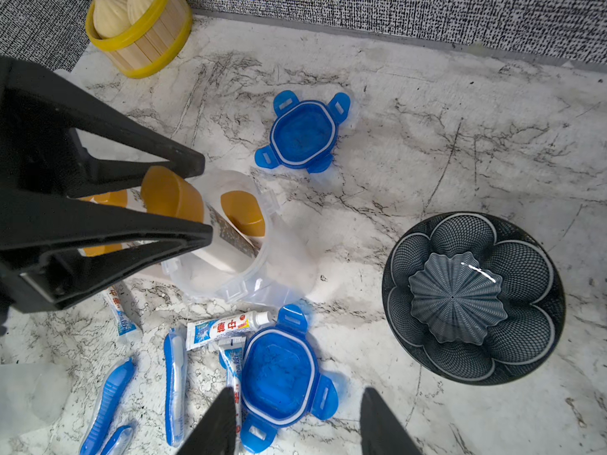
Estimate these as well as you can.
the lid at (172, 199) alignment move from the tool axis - left: 6.3 cm, up: 4.5 cm
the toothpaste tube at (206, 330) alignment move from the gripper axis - left: 10.4 cm, down: 12.9 cm
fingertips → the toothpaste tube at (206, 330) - 24.1 cm
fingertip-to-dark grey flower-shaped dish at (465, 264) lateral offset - right: 14.2 cm
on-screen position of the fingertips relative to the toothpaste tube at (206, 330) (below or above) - below
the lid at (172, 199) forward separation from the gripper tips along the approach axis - 7.1 cm
